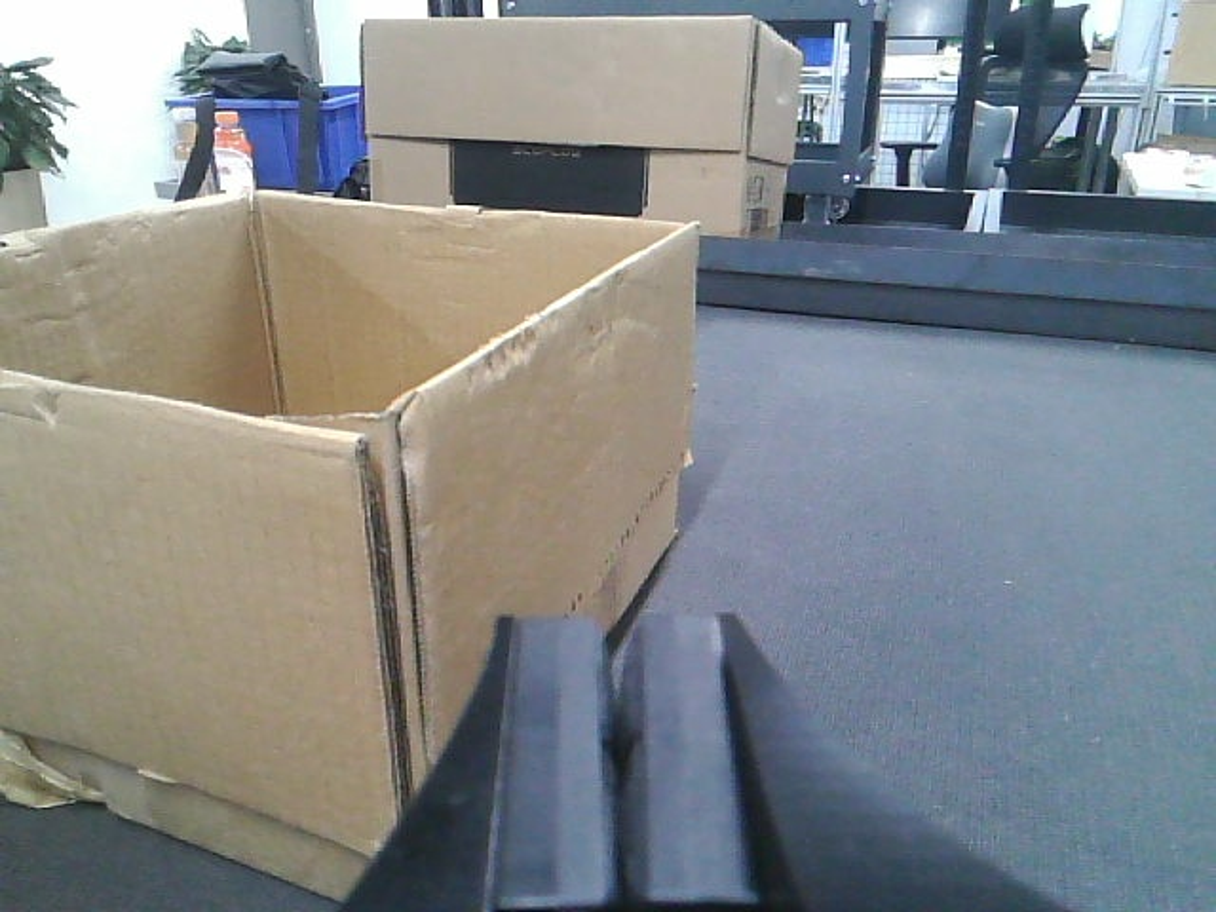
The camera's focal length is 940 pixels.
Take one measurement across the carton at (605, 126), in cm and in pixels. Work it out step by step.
Real size ≈ 48.9 cm
Edges: (367, 126), (795, 126)
Size in the image = 795 - 367 = 428 px
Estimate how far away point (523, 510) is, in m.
0.342
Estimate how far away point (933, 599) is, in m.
0.518
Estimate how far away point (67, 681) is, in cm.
33.3
